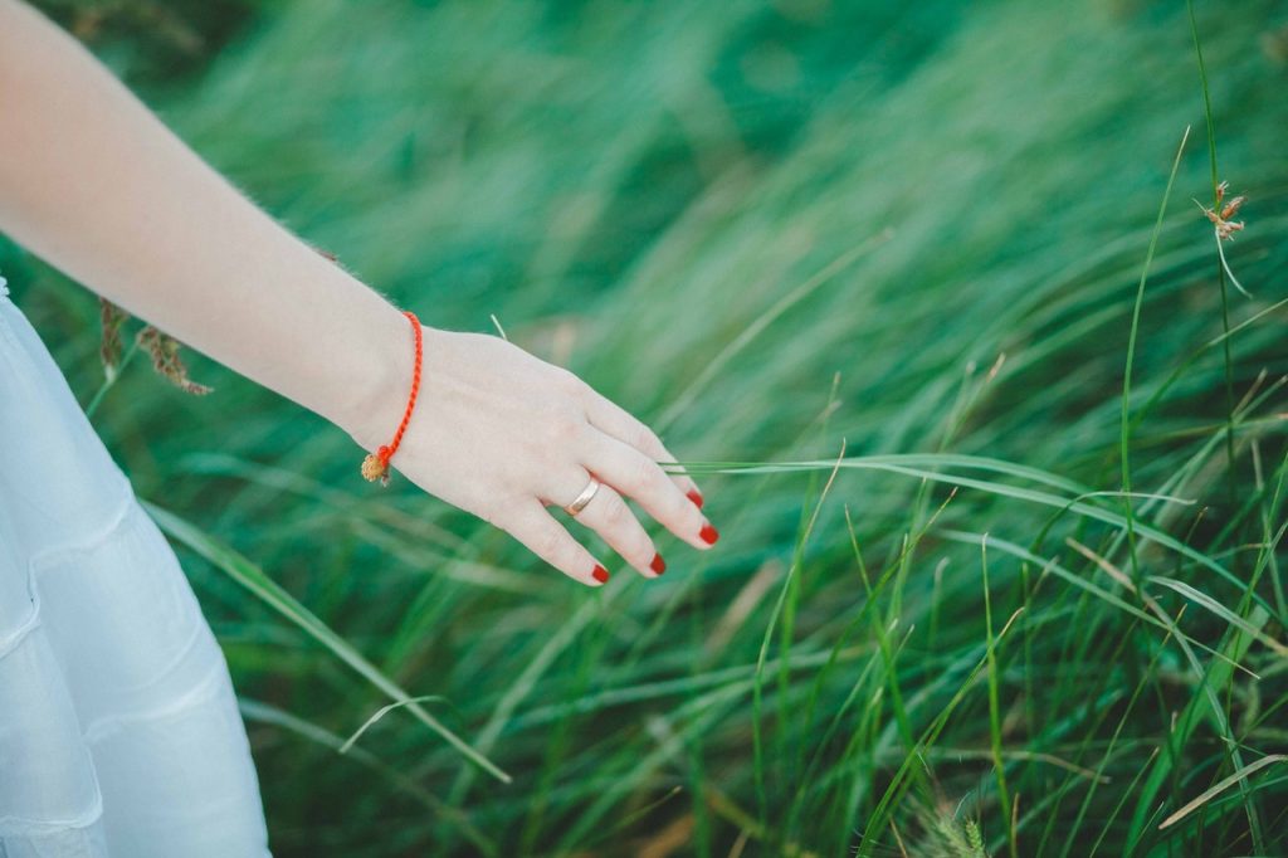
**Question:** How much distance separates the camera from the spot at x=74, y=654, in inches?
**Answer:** Its depth is about 23 inches.

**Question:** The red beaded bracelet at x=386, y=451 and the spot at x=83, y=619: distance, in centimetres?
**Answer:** 15 centimetres

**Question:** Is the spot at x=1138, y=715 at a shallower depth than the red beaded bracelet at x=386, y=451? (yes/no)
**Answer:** no

